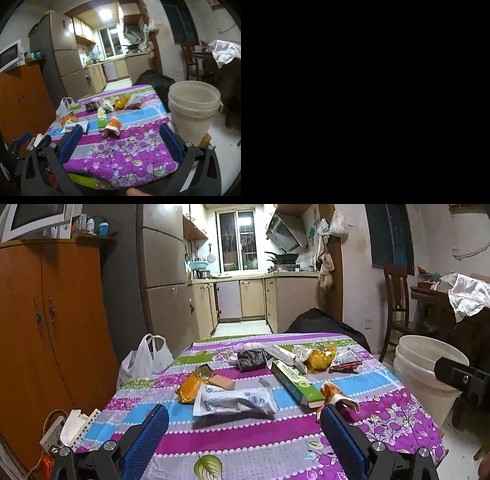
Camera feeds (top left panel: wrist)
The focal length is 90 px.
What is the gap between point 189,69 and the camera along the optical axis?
4.400 feet

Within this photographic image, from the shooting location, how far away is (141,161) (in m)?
0.185

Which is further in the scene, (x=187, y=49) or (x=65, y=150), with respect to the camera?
(x=187, y=49)

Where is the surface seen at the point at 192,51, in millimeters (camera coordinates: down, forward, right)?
(-825, 1091, 1236)

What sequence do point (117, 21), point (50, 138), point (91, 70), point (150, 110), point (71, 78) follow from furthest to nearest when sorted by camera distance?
point (117, 21) → point (91, 70) → point (71, 78) → point (150, 110) → point (50, 138)

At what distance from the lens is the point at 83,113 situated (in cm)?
47.7

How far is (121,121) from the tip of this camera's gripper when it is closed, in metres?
0.225

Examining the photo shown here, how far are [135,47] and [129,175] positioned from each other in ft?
8.076

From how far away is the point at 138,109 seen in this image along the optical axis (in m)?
0.392

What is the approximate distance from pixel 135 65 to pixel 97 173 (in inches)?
70.22

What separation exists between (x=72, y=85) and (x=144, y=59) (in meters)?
1.364

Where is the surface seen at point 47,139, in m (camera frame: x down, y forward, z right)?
(0.077, 0.124, -0.144)

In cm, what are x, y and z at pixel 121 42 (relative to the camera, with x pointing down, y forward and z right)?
(-228.2, 315.3, 1.2)

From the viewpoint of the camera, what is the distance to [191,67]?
1330mm

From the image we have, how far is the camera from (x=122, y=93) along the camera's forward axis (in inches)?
24.04

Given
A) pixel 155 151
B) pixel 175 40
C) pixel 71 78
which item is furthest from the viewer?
pixel 175 40

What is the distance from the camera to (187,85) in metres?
0.385

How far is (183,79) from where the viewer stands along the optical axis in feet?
4.851

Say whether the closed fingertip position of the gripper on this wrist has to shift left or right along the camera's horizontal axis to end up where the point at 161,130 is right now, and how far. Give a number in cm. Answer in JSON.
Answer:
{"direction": "right", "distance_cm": 4.9}

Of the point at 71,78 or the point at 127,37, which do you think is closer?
the point at 71,78

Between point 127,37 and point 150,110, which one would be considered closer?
point 150,110

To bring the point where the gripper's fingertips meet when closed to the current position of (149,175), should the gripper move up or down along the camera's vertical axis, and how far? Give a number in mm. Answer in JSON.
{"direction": "down", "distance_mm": 131}

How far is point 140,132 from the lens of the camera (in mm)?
273

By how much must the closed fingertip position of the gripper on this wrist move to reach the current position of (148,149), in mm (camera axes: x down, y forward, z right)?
(96, 80, 70)

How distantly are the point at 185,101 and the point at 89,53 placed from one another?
3.757 meters

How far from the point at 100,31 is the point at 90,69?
2381 mm

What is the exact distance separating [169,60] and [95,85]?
1.645 metres
